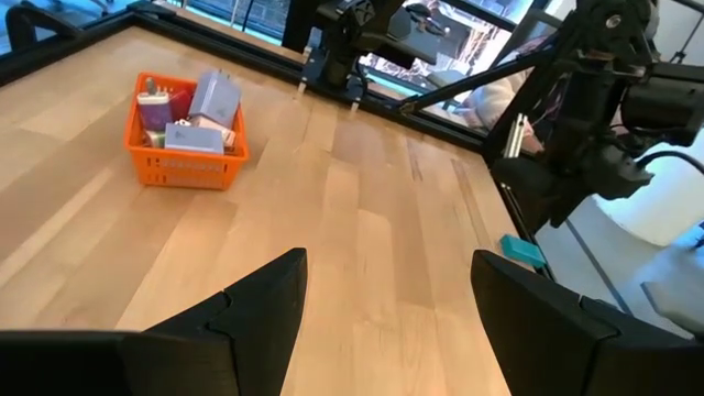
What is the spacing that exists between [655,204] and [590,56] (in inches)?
131.62

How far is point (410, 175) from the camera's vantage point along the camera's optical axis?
601 mm

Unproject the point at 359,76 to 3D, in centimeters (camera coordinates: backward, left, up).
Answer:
(-71.3, -0.8, 25.1)

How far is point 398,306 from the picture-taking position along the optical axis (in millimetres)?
382

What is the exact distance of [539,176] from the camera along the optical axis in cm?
42.8

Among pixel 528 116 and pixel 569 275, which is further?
pixel 569 275

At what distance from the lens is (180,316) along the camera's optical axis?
64 mm

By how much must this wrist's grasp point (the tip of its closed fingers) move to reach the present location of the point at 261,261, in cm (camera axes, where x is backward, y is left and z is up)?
(-24.8, 10.5, -4.1)

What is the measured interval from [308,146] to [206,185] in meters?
0.192

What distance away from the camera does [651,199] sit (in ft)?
9.515

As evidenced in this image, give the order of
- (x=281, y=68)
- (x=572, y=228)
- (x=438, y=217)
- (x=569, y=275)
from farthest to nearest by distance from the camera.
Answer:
(x=572, y=228)
(x=569, y=275)
(x=281, y=68)
(x=438, y=217)

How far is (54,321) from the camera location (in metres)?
0.250

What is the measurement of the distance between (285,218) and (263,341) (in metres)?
0.349

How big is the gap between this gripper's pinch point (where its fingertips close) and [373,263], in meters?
0.310

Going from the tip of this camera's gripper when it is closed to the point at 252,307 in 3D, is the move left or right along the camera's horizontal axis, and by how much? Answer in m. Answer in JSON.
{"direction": "left", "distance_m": 0.030}

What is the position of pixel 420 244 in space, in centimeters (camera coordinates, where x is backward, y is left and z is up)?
(-47.4, -8.7, -5.7)

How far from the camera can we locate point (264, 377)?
0.073 meters

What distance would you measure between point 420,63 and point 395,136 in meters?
0.449

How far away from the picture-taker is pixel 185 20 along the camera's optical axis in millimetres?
675

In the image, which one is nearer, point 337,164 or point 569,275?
point 337,164

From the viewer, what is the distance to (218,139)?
376 mm

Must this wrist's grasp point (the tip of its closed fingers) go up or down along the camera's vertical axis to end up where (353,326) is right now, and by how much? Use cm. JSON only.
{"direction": "down", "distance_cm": 10.1}

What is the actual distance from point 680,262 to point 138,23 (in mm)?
3998

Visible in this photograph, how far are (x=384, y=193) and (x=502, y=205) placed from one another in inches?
10.06

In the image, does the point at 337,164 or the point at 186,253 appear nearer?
the point at 186,253

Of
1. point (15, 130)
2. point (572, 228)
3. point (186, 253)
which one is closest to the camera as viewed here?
point (186, 253)

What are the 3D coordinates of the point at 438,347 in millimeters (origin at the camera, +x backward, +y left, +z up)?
(-362, -85, -148)
